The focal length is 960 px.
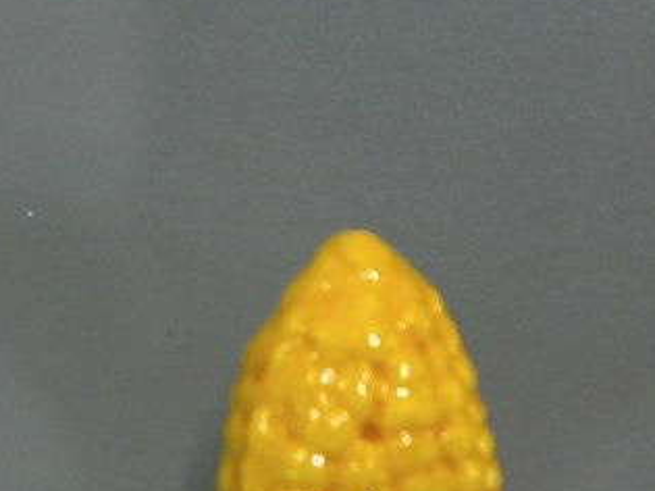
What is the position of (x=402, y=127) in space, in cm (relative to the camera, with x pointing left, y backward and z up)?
(-1.5, -19.4, 2.4)

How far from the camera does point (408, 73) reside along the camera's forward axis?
0.19 meters

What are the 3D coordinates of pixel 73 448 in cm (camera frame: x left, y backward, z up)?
(5.4, -20.1, -4.3)

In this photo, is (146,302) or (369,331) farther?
(146,302)

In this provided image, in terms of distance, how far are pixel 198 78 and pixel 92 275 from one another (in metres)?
0.05

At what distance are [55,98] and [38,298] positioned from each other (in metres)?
0.04

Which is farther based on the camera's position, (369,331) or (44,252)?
(44,252)

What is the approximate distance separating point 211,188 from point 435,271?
0.05 m

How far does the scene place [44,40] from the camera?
19.3cm

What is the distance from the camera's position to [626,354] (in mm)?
198

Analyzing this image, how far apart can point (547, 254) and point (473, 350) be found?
2.5cm

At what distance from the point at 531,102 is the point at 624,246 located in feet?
0.11

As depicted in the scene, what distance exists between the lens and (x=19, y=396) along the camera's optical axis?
200mm

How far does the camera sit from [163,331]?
7.81 inches

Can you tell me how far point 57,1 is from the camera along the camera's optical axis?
7.56 inches

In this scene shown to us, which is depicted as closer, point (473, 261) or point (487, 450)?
point (487, 450)

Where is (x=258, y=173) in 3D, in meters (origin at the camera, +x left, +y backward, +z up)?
(0.014, -0.195, 0.015)

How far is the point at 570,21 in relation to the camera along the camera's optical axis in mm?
192

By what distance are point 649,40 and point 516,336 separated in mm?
64

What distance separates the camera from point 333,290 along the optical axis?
143mm

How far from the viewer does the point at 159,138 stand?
0.20 meters
